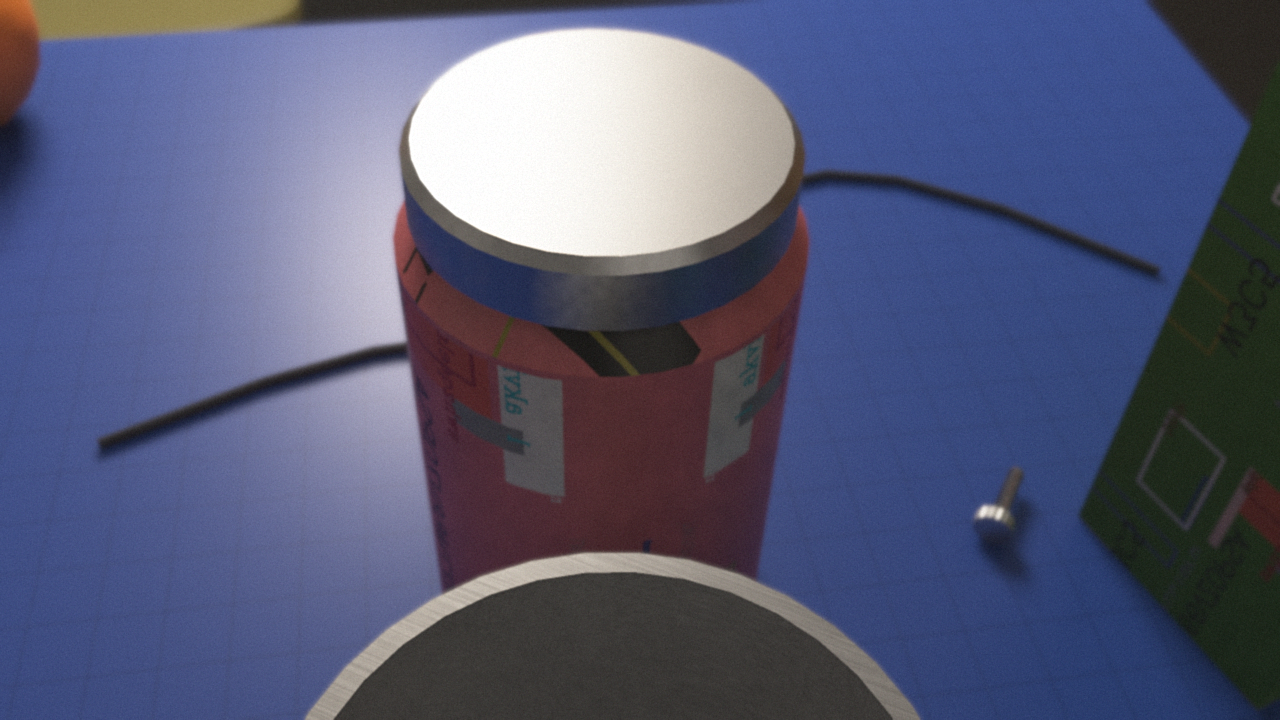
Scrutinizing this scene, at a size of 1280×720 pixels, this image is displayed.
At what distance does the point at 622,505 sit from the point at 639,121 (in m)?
0.064

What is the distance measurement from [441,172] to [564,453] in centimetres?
4.9

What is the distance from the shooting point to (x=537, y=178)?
0.195 metres

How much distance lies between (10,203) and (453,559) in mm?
219

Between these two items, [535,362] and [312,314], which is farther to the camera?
[312,314]

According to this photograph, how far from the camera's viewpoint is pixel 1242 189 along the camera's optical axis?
23.5cm

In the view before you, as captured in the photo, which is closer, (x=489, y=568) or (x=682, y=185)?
(x=682, y=185)

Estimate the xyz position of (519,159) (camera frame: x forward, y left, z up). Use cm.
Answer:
(19.8, 1.9, 3.1)

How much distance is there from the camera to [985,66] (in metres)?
0.451

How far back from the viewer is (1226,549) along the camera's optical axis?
26.7 cm

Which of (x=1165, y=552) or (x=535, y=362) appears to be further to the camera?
(x=1165, y=552)

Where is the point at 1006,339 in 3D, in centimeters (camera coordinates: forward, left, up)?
(35.3, -10.2, 0.6)

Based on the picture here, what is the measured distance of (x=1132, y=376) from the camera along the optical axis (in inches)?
13.57

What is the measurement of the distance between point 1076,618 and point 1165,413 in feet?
0.172

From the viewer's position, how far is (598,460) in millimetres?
207

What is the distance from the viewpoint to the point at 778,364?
0.216m

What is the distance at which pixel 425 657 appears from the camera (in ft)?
0.517
